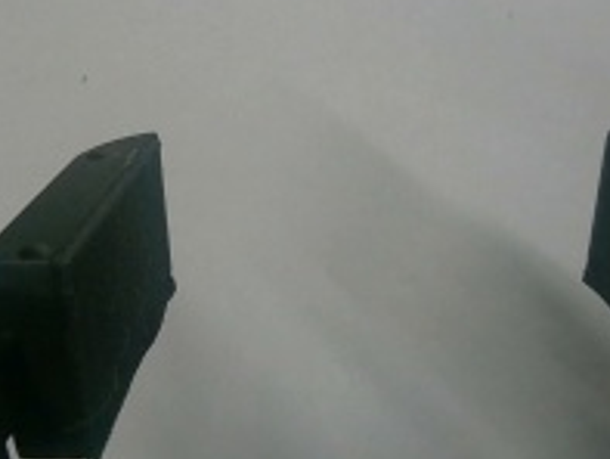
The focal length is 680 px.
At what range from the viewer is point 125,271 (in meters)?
0.086

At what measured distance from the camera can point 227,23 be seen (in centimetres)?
18.0

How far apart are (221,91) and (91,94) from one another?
0.129 feet

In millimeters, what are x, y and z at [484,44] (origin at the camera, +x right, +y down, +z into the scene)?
(42, -43, 153)

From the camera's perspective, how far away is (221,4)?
0.183 m

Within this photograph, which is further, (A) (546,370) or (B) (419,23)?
(B) (419,23)

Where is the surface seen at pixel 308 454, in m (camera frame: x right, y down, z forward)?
(0.001, 0.042, 0.130)

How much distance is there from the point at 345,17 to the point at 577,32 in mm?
56

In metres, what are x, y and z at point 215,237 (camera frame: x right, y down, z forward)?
(-0.020, 0.002, 0.155)

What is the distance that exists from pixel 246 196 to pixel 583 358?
7.9cm

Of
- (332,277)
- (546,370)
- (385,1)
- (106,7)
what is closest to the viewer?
(546,370)

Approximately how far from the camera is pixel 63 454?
7.7cm

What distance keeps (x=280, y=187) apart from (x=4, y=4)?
12.2 centimetres

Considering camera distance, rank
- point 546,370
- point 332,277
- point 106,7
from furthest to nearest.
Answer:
point 106,7 > point 332,277 > point 546,370

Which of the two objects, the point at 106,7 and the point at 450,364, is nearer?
the point at 450,364

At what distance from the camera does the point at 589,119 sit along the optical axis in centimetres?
13.8

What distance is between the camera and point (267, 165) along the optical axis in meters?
0.158

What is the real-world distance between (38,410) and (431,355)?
0.251 feet

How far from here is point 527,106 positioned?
0.470ft

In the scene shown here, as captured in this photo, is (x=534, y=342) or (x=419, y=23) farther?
(x=419, y=23)

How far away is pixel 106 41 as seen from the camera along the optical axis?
0.191 meters

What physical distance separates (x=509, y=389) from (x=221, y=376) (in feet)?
0.189

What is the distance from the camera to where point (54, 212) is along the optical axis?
3.13 inches
